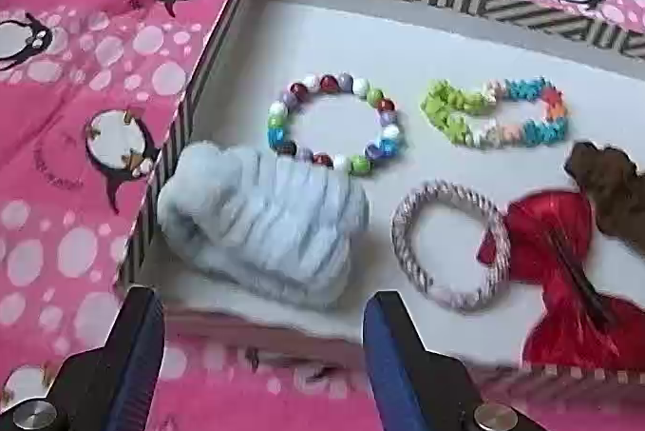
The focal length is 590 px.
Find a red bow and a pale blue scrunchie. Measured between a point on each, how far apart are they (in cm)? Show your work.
Red bow: pixel (578, 280), depth ≈ 22.7 cm
Pale blue scrunchie: pixel (264, 223), depth ≈ 22.5 cm
Offset across the image ≈ 14.0 cm
Depth offset = 22.7 - 22.5 = 0.2 cm
Total distance = √(offset across the image² + depth offset²) = √(14.0² + 0.2²) = 14.0 cm
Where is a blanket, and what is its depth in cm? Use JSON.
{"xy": [41, 156], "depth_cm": 28.0}
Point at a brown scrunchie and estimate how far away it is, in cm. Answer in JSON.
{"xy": [635, 194], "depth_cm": 25.5}
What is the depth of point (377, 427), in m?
0.211
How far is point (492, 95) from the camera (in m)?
0.308
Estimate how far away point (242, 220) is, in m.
0.225
